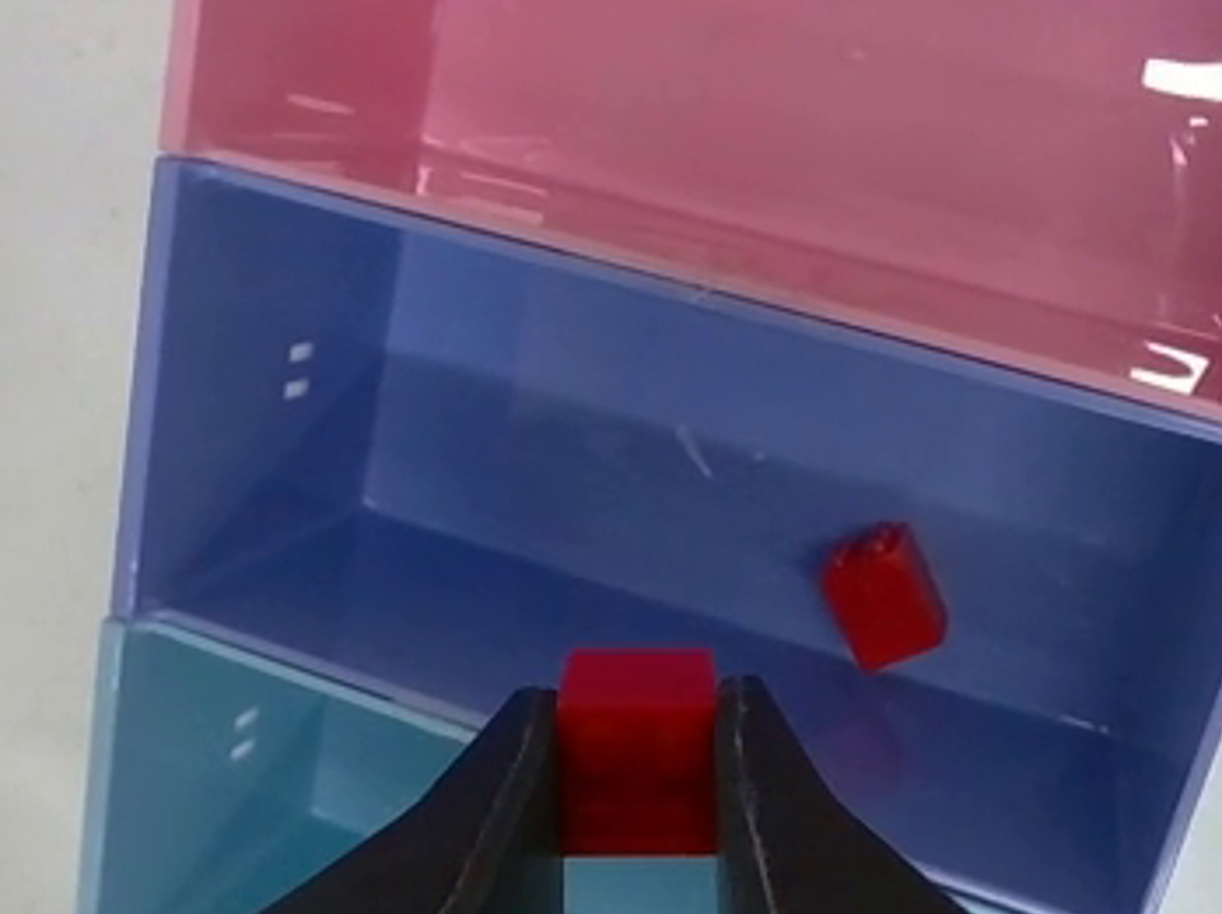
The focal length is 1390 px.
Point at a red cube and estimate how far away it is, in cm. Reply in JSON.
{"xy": [884, 600], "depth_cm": 24.8}
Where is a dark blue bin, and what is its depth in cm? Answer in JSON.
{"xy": [432, 460], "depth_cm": 28.0}
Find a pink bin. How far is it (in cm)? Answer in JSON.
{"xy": [1062, 57], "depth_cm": 23.2}
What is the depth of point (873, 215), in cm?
24.6
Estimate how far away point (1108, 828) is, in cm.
22.1
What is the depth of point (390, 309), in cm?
27.5
